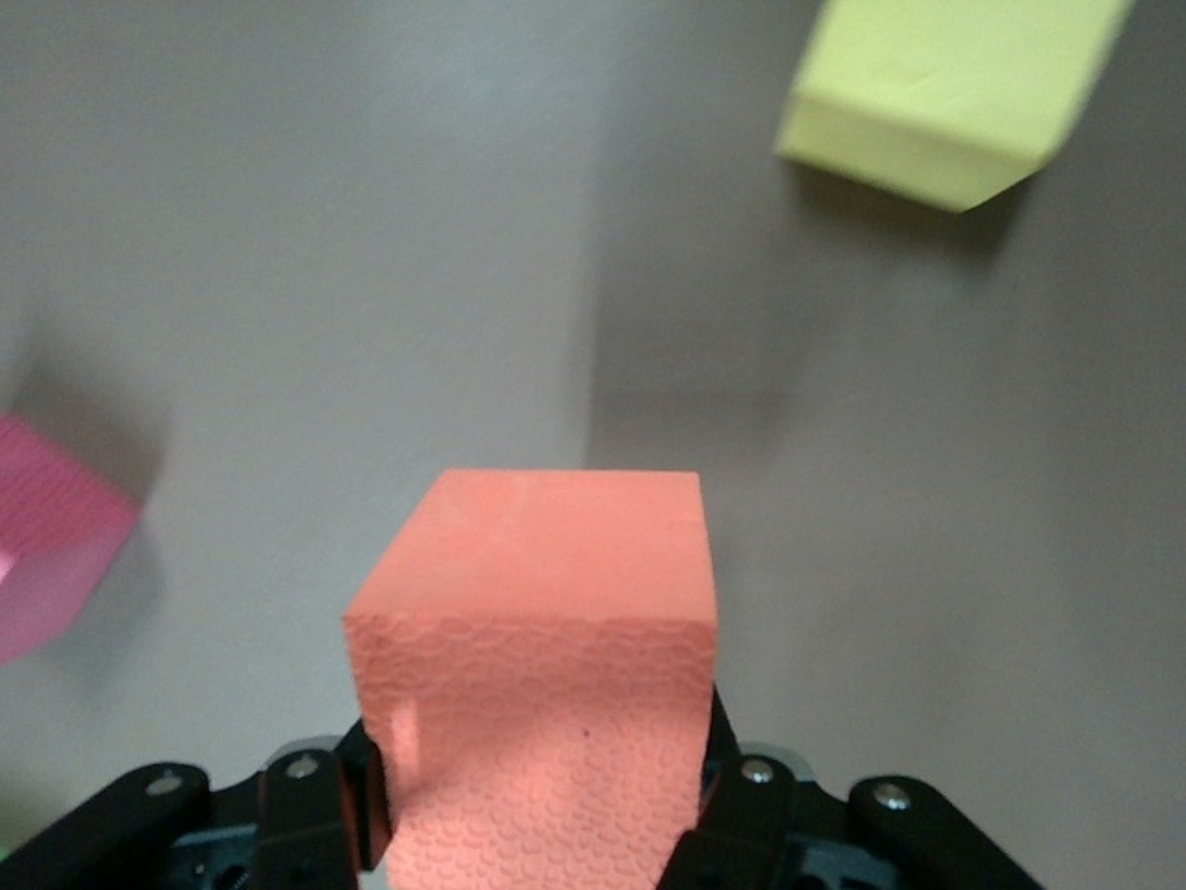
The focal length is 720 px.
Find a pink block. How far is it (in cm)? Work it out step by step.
Position in the image: (532, 622)
Opposite edges: (356, 680), (710, 680)
Apparent size = 710 - 356 = 354 px
Actual size ≈ 5.6 cm
Depth = focal length · actual size / apparent size = 720 · 5.6 / 354 = 11.4 cm
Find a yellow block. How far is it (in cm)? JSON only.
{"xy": [929, 101], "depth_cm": 17.0}
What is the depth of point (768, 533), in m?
0.253
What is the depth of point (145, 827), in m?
0.097
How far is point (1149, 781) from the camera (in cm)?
26.2
